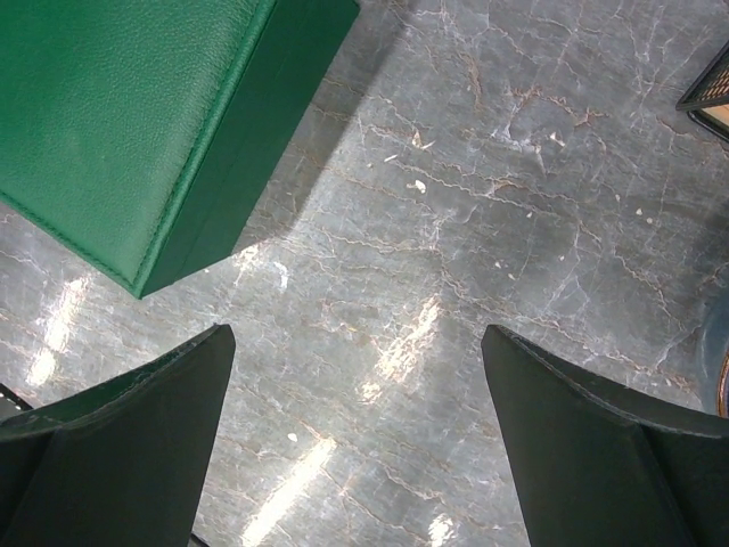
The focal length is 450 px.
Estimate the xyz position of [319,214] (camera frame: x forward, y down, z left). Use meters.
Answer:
(0.277, -0.037, 0.027)

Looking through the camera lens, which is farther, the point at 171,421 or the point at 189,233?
the point at 189,233

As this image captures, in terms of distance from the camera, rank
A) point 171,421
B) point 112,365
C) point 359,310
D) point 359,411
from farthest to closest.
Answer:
point 112,365, point 359,411, point 359,310, point 171,421

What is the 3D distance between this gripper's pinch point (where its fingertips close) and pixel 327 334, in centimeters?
15.2

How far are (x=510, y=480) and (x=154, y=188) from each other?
0.279m

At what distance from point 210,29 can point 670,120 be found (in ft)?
0.720

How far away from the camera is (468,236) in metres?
0.259

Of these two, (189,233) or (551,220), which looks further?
(551,220)

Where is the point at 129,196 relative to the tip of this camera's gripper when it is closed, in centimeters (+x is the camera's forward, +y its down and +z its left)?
(5.0, -5.6, 10.3)

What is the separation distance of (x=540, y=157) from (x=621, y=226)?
5.7 cm

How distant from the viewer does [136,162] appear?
7.63 inches

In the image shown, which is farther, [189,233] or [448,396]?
[448,396]

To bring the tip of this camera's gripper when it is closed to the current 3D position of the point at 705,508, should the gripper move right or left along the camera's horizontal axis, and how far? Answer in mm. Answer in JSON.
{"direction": "right", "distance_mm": 47}

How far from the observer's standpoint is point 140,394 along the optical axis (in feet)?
0.296

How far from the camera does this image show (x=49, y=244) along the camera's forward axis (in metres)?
0.331

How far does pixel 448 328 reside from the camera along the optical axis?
0.278 m

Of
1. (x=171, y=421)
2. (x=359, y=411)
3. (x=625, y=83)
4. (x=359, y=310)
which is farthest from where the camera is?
(x=359, y=411)

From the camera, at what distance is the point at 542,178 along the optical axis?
0.792 feet

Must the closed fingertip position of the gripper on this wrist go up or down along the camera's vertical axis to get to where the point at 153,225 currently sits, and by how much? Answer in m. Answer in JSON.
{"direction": "up", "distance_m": 0.043}

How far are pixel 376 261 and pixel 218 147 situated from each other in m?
0.119

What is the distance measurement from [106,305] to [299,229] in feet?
0.561

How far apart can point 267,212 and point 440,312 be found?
0.126 metres

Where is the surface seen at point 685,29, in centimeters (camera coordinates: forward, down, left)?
(20.9, -11.6, -15.3)

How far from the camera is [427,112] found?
9.68 inches

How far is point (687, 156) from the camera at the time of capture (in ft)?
0.731

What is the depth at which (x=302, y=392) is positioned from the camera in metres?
0.316

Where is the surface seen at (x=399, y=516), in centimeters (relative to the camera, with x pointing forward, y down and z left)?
(32.7, 17.9, -2.7)
